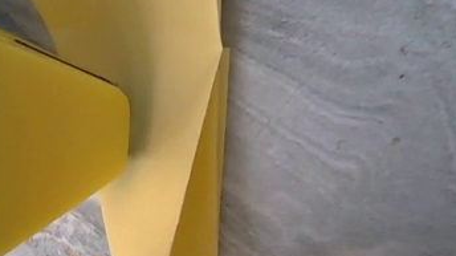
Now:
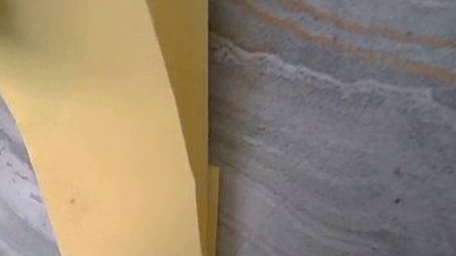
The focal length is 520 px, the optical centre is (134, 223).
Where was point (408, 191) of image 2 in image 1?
[411, 67]
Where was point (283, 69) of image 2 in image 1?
out of view
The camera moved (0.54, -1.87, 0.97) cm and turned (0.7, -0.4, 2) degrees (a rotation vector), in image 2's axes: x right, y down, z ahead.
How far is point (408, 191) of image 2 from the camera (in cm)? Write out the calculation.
Match in image 1: (411, 67)
Lens distortion: small
Corrected for the turn = (411, 67) rotated by (-0.7, 0.4, -2) degrees = (409, 64)
Parallax in y = 64 - 191 = -127 px
Pixels from centre = 64 - 223 = -159 px
Depth = (focal length × move down - pixels from centre × move ahead) / parallax = (520 × (-1.87) - (-159) × 0.97) / (-127) = (-972.4 - (-154.23)) / (-127) = -818.17 / (-127) = 6.4 cm
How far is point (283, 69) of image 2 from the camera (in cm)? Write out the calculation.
Match in image 1: out of view, so can't triangulate
Depth by eye ≈ 6.9 cm
